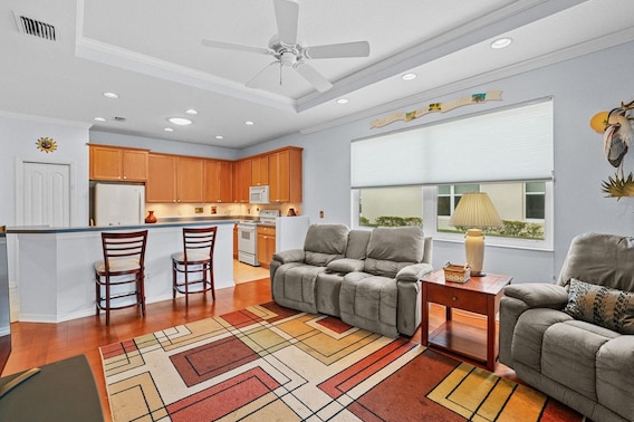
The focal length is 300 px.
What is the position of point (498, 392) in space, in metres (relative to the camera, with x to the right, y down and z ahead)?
(1.23, 1.23, 2.06)

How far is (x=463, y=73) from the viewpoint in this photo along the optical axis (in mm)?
3264

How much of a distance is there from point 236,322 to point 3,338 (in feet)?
7.57

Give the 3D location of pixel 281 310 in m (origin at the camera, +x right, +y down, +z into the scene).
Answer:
(-0.42, 1.18, 3.57)

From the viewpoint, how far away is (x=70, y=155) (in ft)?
16.6

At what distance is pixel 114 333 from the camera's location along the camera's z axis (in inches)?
117

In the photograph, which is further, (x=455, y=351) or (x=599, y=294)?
(x=455, y=351)

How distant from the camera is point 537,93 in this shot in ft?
9.91

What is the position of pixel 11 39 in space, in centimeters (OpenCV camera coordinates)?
(-254, -143, 248)

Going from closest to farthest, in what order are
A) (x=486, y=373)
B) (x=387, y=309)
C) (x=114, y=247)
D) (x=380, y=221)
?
1. (x=486, y=373)
2. (x=387, y=309)
3. (x=114, y=247)
4. (x=380, y=221)

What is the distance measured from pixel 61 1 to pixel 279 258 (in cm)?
301

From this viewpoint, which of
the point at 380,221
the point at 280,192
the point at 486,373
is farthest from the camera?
the point at 280,192

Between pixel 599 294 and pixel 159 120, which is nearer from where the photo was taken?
pixel 599 294

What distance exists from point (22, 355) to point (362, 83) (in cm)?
425

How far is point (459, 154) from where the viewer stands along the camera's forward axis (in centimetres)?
365

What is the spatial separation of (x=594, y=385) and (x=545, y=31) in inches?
103

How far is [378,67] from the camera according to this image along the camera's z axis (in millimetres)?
3444

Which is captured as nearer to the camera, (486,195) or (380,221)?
(486,195)

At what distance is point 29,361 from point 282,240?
11.6ft

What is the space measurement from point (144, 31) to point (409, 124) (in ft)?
10.3

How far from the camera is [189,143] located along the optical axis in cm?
684

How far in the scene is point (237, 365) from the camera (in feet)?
7.79

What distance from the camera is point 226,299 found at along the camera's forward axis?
13.1ft
